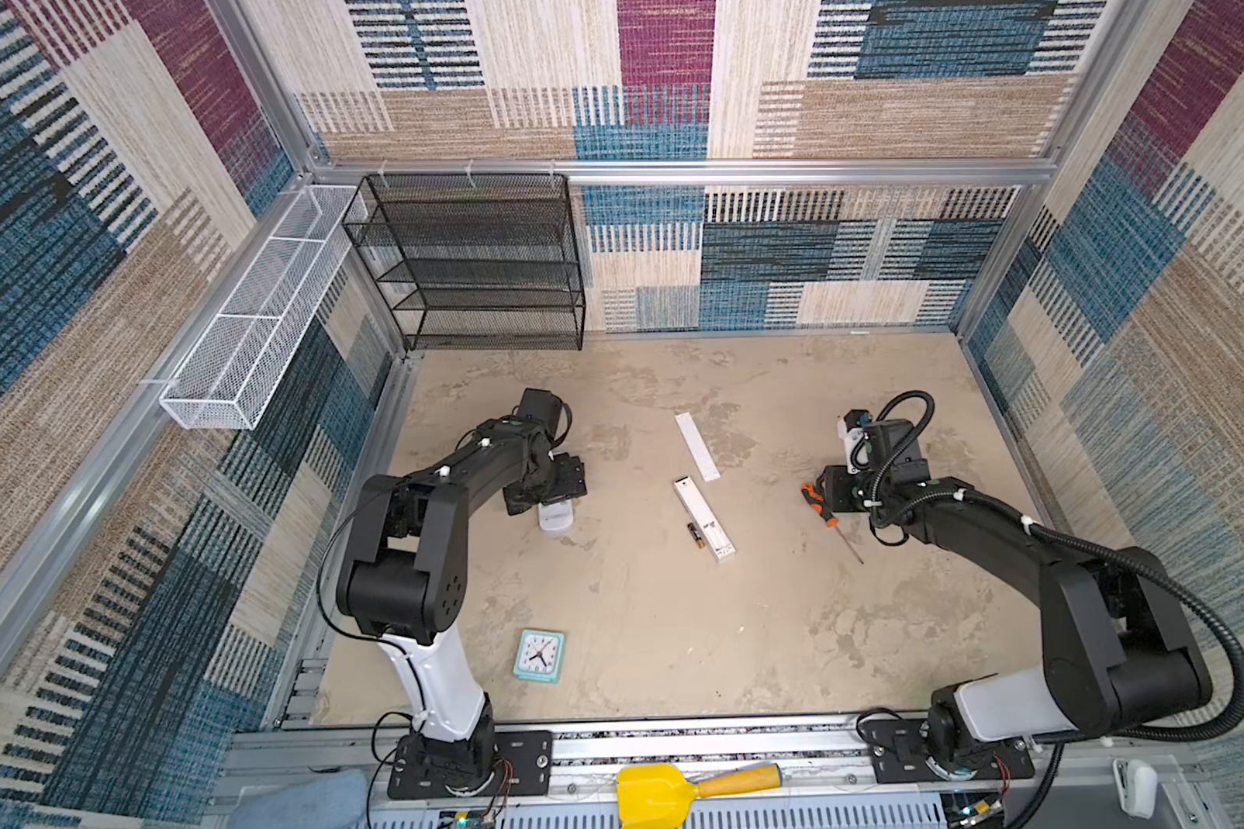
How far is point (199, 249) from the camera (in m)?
0.73
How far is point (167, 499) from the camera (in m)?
0.68
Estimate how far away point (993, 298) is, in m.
1.19
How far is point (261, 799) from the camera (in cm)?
69.8
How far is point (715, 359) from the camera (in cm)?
120.2
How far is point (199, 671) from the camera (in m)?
0.72
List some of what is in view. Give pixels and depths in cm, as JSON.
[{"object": "white wire mesh basket", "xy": [225, 384], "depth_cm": 70.9}, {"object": "black wire mesh shelf", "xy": [462, 261], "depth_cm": 112.9}, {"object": "teal square clock", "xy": [539, 652], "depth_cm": 81.4}, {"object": "white small device", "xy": [1137, 783], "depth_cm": 70.4}, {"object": "blue cloth", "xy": [303, 806], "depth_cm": 68.5}, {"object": "yellow plastic scoop", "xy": [653, 800], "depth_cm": 71.2}]
